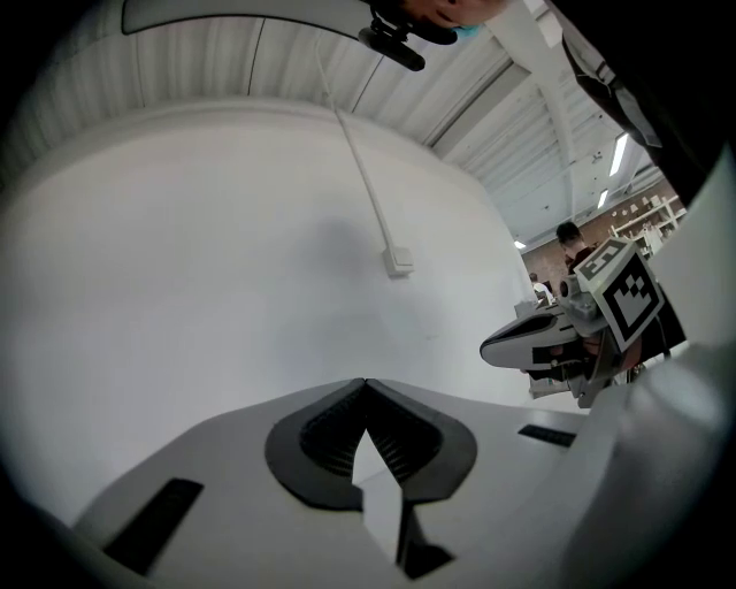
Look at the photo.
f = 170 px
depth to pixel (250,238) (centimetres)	37.8
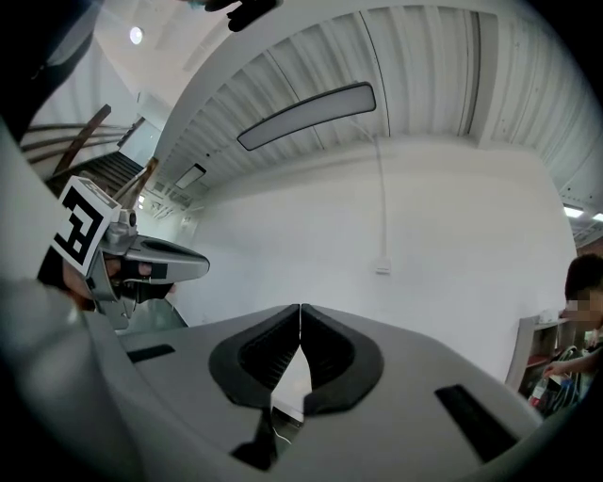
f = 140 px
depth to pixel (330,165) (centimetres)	130.3
